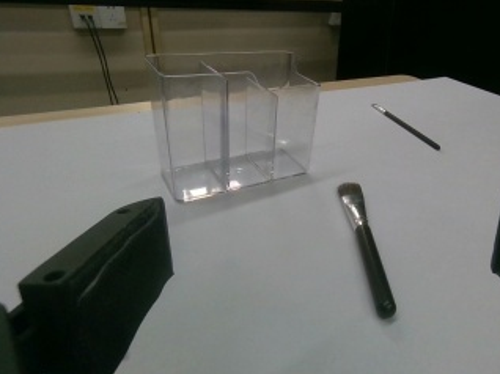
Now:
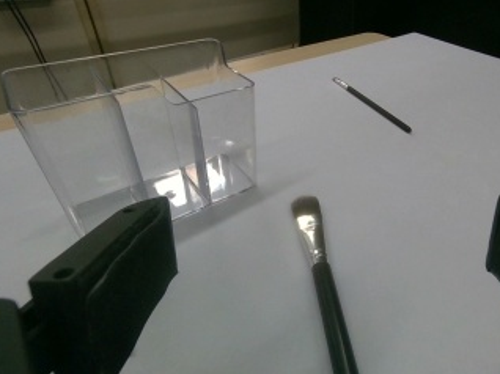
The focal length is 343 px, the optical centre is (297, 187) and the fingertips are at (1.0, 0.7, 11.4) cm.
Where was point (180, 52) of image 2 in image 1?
[263, 59]
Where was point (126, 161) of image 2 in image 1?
[220, 137]
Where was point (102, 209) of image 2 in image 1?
[191, 174]
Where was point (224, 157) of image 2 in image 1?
[280, 151]
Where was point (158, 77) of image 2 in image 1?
[251, 71]
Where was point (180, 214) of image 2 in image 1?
[247, 185]
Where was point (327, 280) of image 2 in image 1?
[368, 238]
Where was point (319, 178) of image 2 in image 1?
[362, 173]
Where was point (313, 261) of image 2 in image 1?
[356, 225]
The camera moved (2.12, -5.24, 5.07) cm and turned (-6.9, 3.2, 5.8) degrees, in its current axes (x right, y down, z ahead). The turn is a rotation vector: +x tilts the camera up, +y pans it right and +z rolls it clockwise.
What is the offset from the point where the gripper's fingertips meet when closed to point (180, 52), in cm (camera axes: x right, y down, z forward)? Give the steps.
In image 1: (263, 59)
Lens distortion: small
Corrected for the turn = (263, 59) rotated by (6.9, -3.2, -5.8) degrees = (225, 14)
Disparity in x = 225 - 180 = 45 px
Pixels from centre = 225 - 297 = -72 px
Depth = (focal length * move right - pixels from centre * move ahead) / disparity = (343 * 2.12 - (-72) * 5.07) / 45 = (727.16 - (-365.04)) / 45 = 1092.2 / 45 = 24.3 cm
Right of the camera: about -8.4 cm
Down from the camera: about -9.6 cm
From the fingertips = (right, down, depth) - fingertips = (-8.4, -9.6, 24.3) - (1.0, 0.7, 11.4) = (-9.4, -10.3, 12.9) cm
If I closed now, would that point be between the fingertips? no
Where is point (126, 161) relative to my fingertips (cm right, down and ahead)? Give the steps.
In image 1: (220, 137)
Lens distortion: small
Corrected for the turn = (220, 137) rotated by (6.9, -3.2, -5.8) degrees = (190, 102)
Disparity in x = 190 - 126 = 64 px
Pixels from centre = 190 - 297 = -107 px
Depth = (focal length * move right - pixels from centre * move ahead) / disparity = (343 * 2.12 - (-107) * 5.07) / 64 = (727.16 - (-542.49)) / 64 = 1269.65 / 64 = 19.8 cm
Right of the camera = (x - centre x) * depth / focal length = (126 - 297) * 19.8 / 343 = -9.9 cm
Down from the camera = (y - centre y) * depth / focal length = (161 - 187) * 19.8 / 343 = -1.5 cm
From the fingertips = (right, down, depth) - fingertips = (-9.9, -1.5, 19.8) - (1.0, 0.7, 11.4) = (-10.9, -2.2, 8.4) cm
If I closed now, would that point be between the fingertips? no
